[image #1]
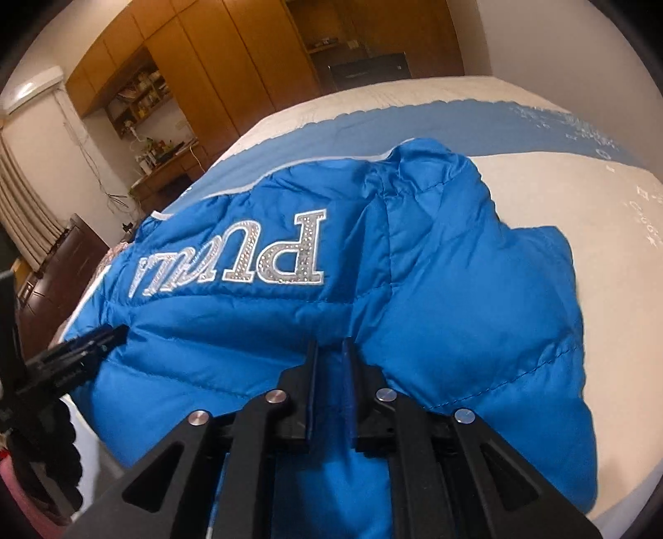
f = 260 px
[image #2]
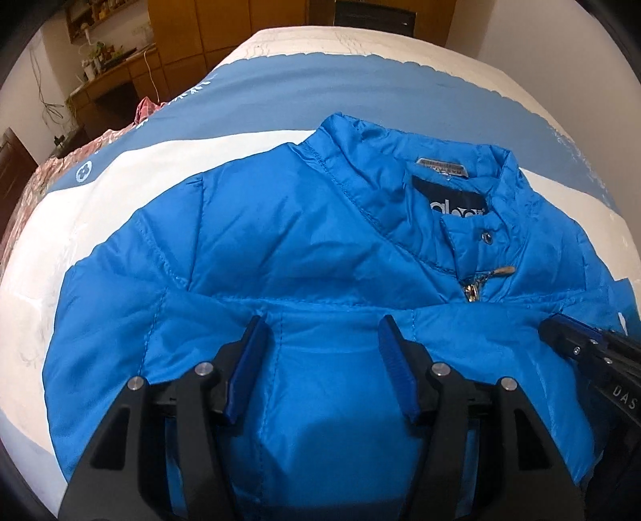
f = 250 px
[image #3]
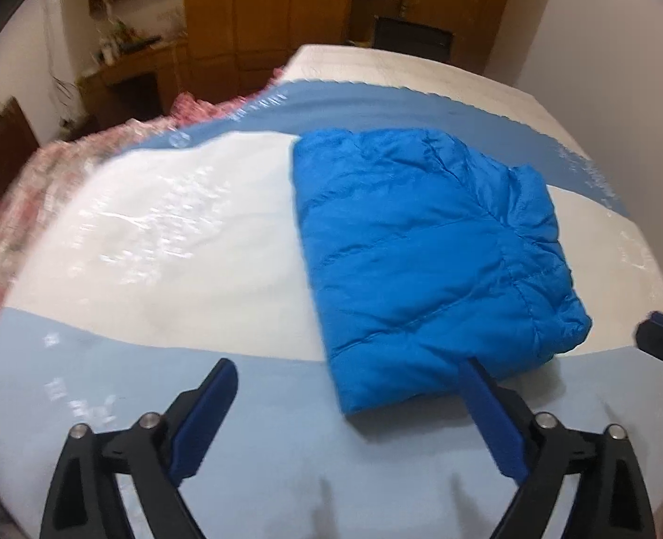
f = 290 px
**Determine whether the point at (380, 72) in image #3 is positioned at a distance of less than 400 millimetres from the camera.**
Nope.

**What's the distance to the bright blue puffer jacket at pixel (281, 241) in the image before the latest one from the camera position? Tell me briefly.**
Roughly 111 millimetres from the viewpoint.

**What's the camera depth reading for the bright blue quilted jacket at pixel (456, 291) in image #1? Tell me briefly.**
Depth: 111 millimetres.

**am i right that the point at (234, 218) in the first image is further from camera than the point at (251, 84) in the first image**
Nope.

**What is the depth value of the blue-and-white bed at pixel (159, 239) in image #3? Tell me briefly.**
Somewhere near 303 millimetres.

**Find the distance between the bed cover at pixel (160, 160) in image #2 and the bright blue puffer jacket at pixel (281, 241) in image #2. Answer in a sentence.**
My estimate is 166 millimetres.

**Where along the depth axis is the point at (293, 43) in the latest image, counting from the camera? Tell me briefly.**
About 1520 millimetres.

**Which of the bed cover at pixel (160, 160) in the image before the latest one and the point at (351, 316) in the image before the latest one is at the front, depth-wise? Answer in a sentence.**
That's the point at (351, 316) in the image before the latest one.

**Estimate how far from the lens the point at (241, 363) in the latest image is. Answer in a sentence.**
Its depth is about 227 millimetres.

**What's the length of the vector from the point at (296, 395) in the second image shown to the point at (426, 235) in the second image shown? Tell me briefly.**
About 101 millimetres.

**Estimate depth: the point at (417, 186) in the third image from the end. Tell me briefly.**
Estimated at 165 millimetres.

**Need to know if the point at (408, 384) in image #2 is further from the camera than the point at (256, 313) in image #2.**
Nope.

